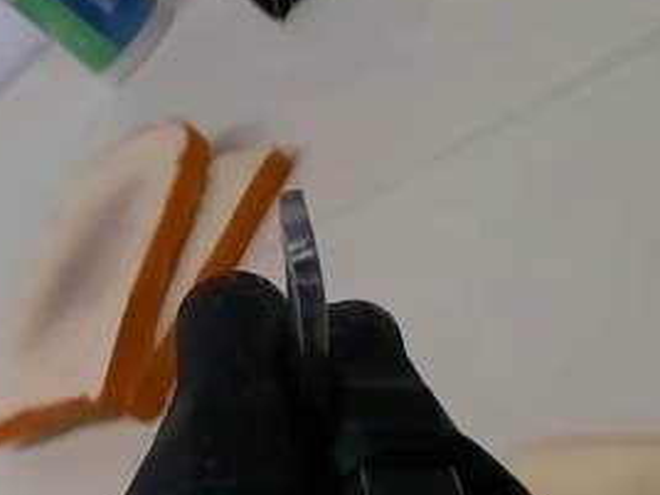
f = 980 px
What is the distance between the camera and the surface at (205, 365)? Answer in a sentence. The camera sees the surface at (205, 365) at a depth of 8.1 centimetres.
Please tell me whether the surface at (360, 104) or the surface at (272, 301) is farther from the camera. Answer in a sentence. Seen from the camera, of the surface at (360, 104) and the surface at (272, 301) the further one is the surface at (360, 104).
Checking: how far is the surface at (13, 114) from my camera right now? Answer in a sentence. The distance between the camera and the surface at (13, 114) comes out to 73.2 centimetres.
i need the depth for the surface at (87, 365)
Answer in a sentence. The distance between the lens and the surface at (87, 365) is 33.1 centimetres.
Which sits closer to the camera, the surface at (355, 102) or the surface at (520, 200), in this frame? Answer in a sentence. Of the two, the surface at (355, 102) and the surface at (520, 200), the one nearest the camera is the surface at (520, 200).
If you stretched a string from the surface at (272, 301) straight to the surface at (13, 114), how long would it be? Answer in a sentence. The surface at (272, 301) and the surface at (13, 114) are 69.2 centimetres apart.
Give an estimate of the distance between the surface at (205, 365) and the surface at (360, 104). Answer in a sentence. The surface at (205, 365) and the surface at (360, 104) sit about 27.6 centimetres from each other.
